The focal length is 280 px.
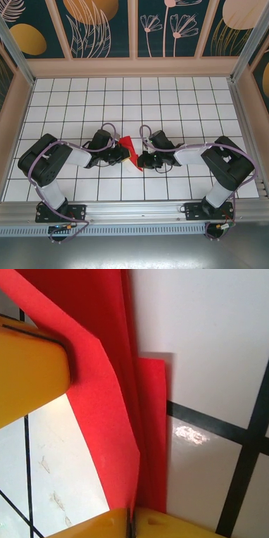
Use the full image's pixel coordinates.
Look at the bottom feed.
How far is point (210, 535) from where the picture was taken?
0.223 feet

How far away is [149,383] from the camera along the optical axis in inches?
2.98

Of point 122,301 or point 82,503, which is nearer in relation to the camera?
point 122,301

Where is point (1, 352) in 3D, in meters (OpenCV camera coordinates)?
(-0.034, -0.013, 0.071)

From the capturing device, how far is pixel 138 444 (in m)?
0.079

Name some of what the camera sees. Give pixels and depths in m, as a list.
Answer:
- paper (112,388): 0.079 m

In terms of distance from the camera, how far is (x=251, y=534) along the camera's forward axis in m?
0.067

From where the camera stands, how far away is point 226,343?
0.062 meters

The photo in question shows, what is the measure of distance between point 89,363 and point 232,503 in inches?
2.14

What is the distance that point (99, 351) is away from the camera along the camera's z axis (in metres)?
0.078

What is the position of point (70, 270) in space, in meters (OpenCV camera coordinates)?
(-0.018, -0.037, 0.078)

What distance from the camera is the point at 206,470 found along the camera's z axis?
0.072m

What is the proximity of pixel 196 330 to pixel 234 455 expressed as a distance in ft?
0.101

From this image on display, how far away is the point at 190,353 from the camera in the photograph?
6.8 cm

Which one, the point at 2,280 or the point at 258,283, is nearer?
the point at 258,283

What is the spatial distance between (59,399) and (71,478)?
34 millimetres
